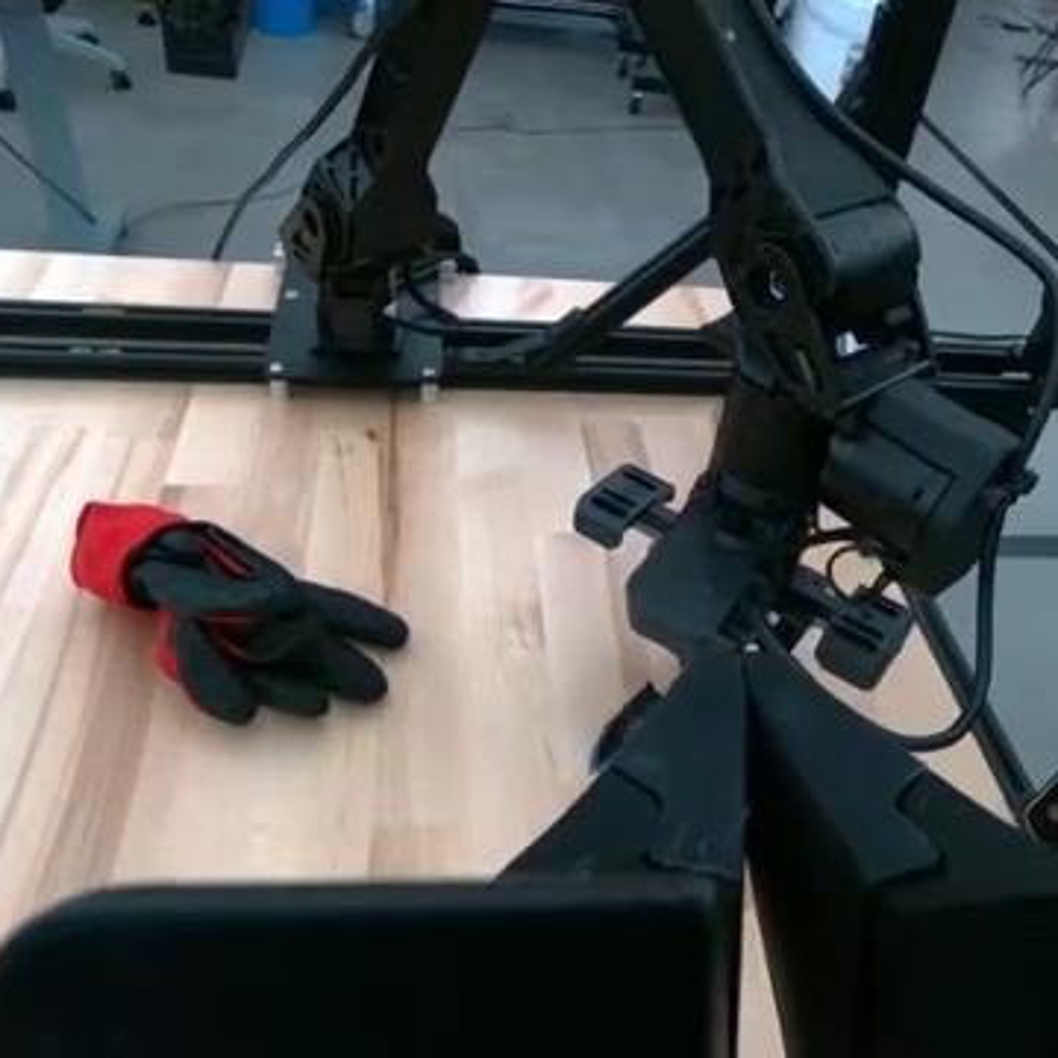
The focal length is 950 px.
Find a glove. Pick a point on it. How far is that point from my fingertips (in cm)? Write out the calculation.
Where the fingertips would meet: pixel (742, 704), depth ≈ 11.0 cm
Glove: pixel (257, 627), depth ≈ 47.4 cm
Ahead = object depth − fingertip depth = 47.4 − 11.0 = 36.4 cm
Right of the fingertips ≈ -20.8 cm
Down from the fingertips ≈ 2.6 cm
Distance = √(ahead² + right² + down²) = √(36.4² + (-20.8)² + 2.6²) = 42.0 cm
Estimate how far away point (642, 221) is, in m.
3.06
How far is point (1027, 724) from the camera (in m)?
1.71
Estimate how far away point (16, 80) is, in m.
2.05
